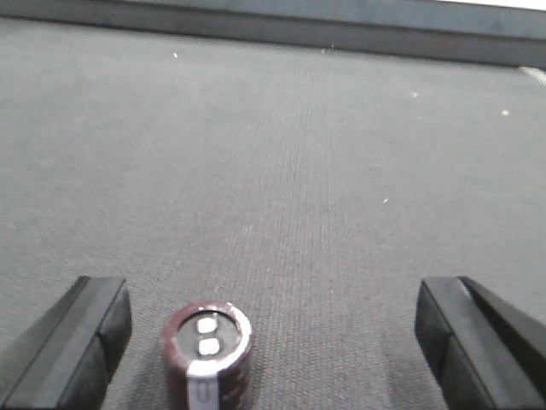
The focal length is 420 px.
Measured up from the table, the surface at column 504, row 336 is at 8.6 cm.
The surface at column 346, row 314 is 0.0 cm above the table.
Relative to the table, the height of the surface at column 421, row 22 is 4.6 cm.
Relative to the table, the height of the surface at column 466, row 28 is 4.6 cm.
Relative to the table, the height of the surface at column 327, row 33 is 1.7 cm.
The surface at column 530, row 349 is 9.1 cm above the table.
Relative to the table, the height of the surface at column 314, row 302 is 0.0 cm.
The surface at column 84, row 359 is 7.5 cm above the table.
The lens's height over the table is 15.1 cm.
